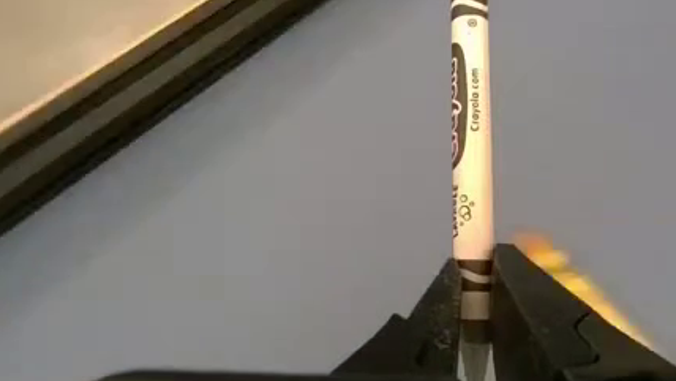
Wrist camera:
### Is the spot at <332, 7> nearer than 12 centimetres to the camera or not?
No.

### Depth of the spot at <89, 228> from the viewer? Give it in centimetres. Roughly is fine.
About 19 centimetres.

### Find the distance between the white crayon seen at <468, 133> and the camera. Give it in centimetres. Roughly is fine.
About 10 centimetres.

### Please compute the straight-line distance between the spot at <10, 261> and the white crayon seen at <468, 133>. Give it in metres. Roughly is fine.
About 0.16 metres.

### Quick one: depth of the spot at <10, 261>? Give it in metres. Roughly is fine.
About 0.19 metres.

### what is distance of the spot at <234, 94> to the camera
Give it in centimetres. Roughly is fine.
About 21 centimetres.

